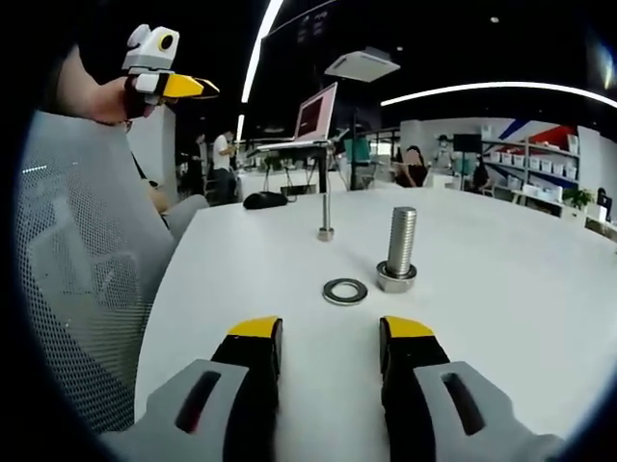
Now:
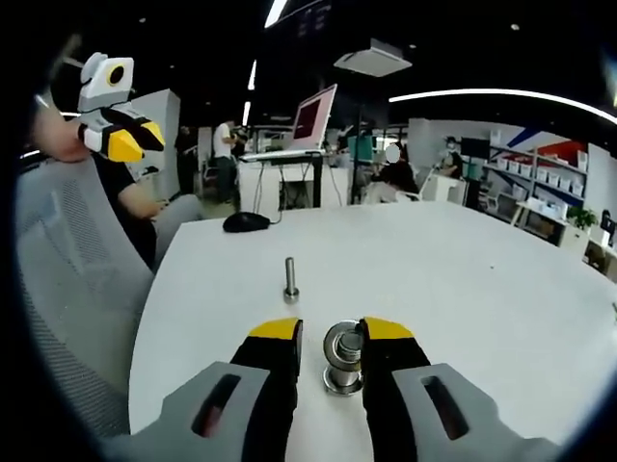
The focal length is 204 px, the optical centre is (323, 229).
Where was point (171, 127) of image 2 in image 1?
[168, 141]
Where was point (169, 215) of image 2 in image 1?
[181, 208]
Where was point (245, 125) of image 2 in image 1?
[239, 140]
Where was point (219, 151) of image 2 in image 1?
[217, 163]
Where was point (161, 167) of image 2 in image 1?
[160, 183]
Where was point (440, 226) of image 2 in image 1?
[442, 201]
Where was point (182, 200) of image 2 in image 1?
[193, 198]
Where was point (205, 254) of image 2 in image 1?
[231, 223]
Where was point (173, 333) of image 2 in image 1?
[208, 272]
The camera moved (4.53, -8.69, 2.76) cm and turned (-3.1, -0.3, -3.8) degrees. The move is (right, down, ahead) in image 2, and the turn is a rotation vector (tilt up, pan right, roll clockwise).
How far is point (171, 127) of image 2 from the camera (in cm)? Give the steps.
Same point in image 1: (168, 141)
Lens distortion: too large to triangulate
Depth by eye: about 336.5 cm
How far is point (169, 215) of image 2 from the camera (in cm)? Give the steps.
Same point in image 1: (181, 208)
Lens distortion: too large to triangulate
Depth by eye: about 61.4 cm
